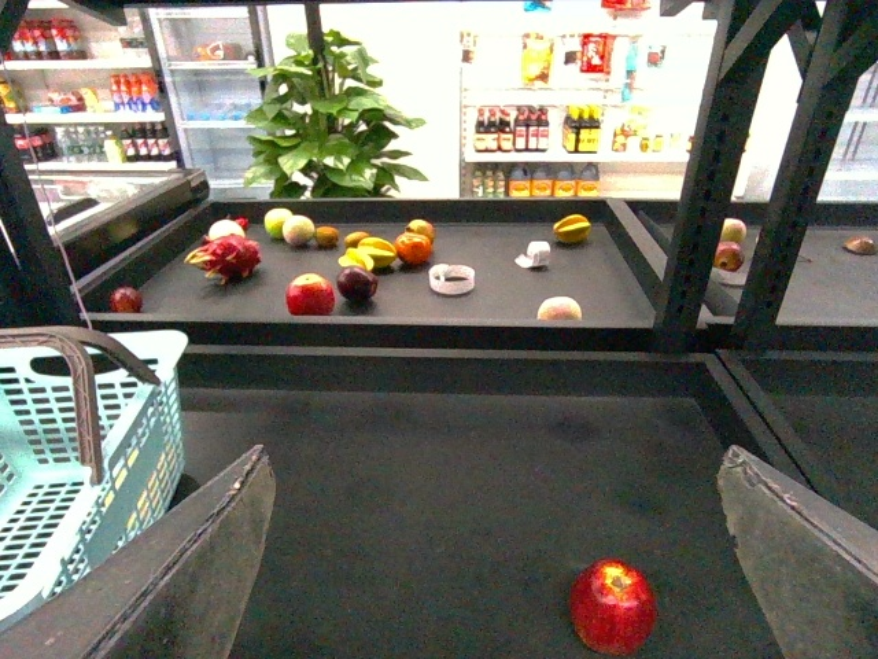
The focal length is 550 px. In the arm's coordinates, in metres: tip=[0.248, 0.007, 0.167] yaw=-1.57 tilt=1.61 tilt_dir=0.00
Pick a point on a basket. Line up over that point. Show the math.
Basket: at (82, 452)
Spot straight below the gripper: below the picture
Offset right in the picture ~ -0.300 m
Offset up in the picture ~ 0.261 m
Picture right, in the arm's axes = (cos(yaw), sin(yaw)) = (cos(-1.57), sin(-1.57)) = (0.001, -1.000)
Picture up, in the arm's axes = (-sin(yaw), cos(yaw)) = (1.000, 0.001)
Move = offset right * picture right + offset up * picture up = -0.300 * (0.001, -1.000) + 0.261 * (1.000, 0.001) = (0.261, 0.300) m
New position = tip + move = (0.248, 0.007) + (0.261, 0.300) = (0.509, 0.307) m
Distance to move = sqrt(0.261**2 + 0.300**2) = 0.398 m
Already lined up (within 0.02 m)? 0.398 >= 0.02, so no
